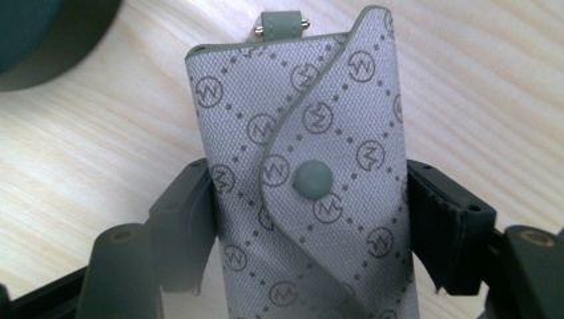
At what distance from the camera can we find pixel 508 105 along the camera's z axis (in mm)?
140

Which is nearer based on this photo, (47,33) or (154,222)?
(154,222)

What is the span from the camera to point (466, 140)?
144mm

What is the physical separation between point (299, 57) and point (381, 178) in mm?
39

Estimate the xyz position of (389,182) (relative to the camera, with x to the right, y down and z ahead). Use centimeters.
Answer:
(2.9, 0.6, 7.9)

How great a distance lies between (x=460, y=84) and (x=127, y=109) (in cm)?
16.2

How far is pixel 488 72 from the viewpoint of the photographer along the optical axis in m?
0.137

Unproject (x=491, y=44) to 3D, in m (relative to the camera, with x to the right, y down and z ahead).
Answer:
(0.098, -0.054, 0.134)

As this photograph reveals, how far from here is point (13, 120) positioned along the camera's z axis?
5.57 inches

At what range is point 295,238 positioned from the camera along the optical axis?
0.077 metres

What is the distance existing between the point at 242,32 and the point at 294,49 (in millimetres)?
68

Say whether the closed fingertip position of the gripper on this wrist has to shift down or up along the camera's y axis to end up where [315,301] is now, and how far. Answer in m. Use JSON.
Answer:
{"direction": "down", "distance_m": 0.034}

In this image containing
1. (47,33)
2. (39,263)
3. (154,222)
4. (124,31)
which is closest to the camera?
(154,222)

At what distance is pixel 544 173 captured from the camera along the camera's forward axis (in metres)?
0.148

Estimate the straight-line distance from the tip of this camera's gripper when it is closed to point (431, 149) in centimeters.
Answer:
7.6

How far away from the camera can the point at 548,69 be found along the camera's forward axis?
13.7 centimetres

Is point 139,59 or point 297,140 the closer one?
point 297,140

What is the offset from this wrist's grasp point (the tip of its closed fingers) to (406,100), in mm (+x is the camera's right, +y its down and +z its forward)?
(52, -35, 28)

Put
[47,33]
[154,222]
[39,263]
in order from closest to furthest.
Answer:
[154,222]
[47,33]
[39,263]

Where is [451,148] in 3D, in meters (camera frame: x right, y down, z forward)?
(0.086, -0.006, 0.145)

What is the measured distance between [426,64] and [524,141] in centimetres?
6.5

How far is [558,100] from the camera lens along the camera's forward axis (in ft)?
0.459

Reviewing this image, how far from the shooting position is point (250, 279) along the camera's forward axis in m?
0.082

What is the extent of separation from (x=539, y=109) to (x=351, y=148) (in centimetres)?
12.8

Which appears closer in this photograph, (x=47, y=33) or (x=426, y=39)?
(x=47, y=33)

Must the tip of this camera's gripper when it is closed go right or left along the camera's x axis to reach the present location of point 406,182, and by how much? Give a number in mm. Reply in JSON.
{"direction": "right", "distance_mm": 27}
